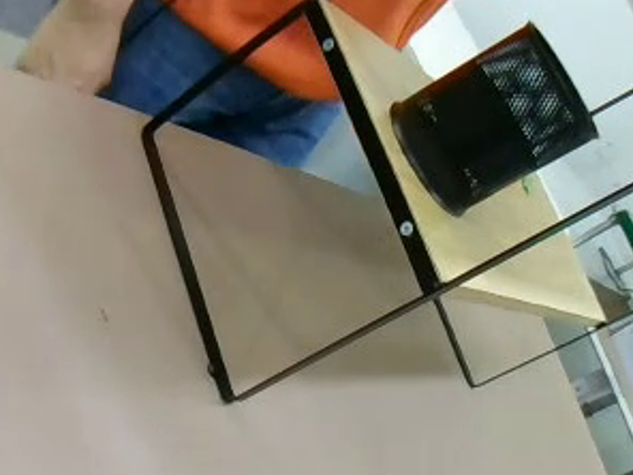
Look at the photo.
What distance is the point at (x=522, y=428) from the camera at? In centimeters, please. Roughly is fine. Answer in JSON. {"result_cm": 86}
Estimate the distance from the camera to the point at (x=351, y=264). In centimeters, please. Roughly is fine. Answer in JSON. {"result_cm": 71}
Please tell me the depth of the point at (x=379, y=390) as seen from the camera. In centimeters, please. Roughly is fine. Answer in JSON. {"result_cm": 63}
